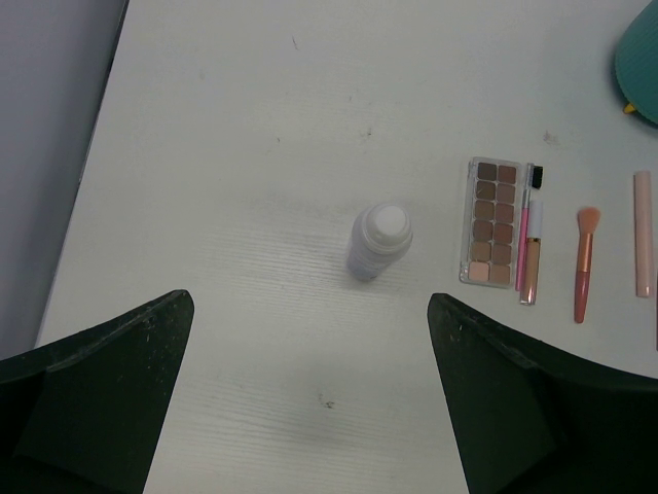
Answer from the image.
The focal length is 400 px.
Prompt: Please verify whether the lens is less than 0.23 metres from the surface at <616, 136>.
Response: No.

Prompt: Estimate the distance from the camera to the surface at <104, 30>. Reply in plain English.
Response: The surface at <104, 30> lies at roughly 0.448 metres from the camera.

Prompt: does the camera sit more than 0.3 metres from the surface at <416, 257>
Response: Yes.

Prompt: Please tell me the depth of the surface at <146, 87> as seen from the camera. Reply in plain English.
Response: The surface at <146, 87> lies at roughly 0.430 metres from the camera.

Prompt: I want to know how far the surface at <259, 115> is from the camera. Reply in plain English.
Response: Seen from the camera, the surface at <259, 115> lies at a depth of 0.425 metres.

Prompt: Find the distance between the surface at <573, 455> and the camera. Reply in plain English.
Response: The estimated depth of the surface at <573, 455> from the camera is 0.064 metres.

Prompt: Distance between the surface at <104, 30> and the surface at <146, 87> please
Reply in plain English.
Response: The distance separating the surface at <104, 30> and the surface at <146, 87> is roughly 0.094 metres.

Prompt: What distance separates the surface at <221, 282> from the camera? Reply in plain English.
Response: The estimated depth of the surface at <221, 282> from the camera is 0.393 metres.

